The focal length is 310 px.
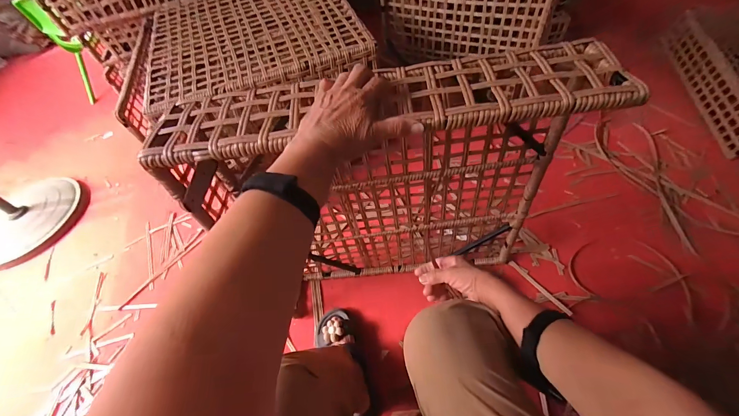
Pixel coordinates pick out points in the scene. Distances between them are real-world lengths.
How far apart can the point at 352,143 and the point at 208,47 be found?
852 millimetres

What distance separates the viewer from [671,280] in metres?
0.866

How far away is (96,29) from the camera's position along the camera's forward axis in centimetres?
122.7

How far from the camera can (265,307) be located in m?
0.199

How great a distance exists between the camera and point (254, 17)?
1018 millimetres

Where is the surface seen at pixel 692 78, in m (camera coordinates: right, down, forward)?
(1.308, -0.523, 1.265)

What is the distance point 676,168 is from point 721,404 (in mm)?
774

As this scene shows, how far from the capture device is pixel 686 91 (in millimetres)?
1303

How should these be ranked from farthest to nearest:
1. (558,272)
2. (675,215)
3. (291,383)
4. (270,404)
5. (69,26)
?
(69,26) > (675,215) > (558,272) > (291,383) > (270,404)

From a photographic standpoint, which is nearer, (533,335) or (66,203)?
(533,335)

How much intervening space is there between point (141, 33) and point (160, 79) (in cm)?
45.9

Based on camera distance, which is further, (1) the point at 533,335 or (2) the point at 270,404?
(1) the point at 533,335

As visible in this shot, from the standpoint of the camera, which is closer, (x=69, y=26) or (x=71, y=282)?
(x=71, y=282)

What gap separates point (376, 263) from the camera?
93.4 centimetres

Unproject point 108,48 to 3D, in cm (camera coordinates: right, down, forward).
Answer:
(-110.7, -67.7, 132.4)

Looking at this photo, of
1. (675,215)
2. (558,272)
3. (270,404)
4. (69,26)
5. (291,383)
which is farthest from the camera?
(69,26)

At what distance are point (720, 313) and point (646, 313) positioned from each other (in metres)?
0.144

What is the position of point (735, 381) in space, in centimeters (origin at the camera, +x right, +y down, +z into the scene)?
(84.3, 40.0, 72.0)

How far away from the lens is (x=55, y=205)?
1.212 meters

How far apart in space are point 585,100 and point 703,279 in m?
0.854

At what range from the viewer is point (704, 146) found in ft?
4.042

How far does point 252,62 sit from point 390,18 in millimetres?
739

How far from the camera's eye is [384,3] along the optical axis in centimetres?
129.3
